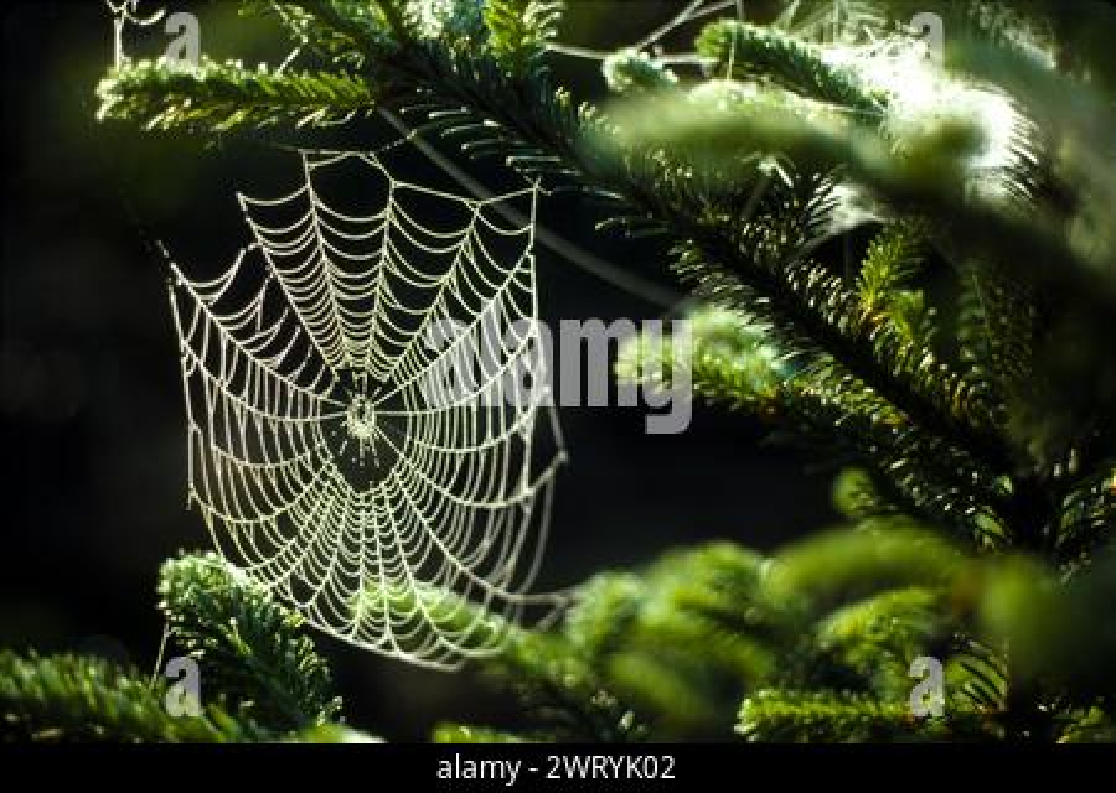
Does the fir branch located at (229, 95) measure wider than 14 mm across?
Yes
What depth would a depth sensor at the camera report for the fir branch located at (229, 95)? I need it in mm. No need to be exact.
719 mm
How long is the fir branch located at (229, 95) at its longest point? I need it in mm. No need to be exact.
100 mm
